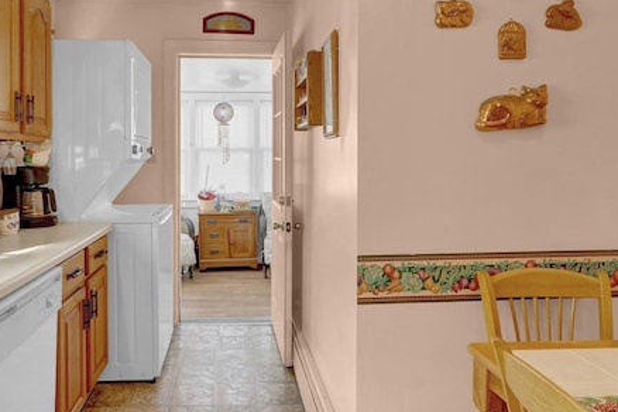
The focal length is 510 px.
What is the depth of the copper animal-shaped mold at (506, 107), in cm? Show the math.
Edges: (477, 112), (548, 106)
Real size ≈ 24.9 cm
Size in pixels = sqrt((548 - 477)^2 + (112 - 106)^2) = 71 px
Distance = focal length * real size / size in pixels = 510 * 24.9 / 71 = 178.9 cm
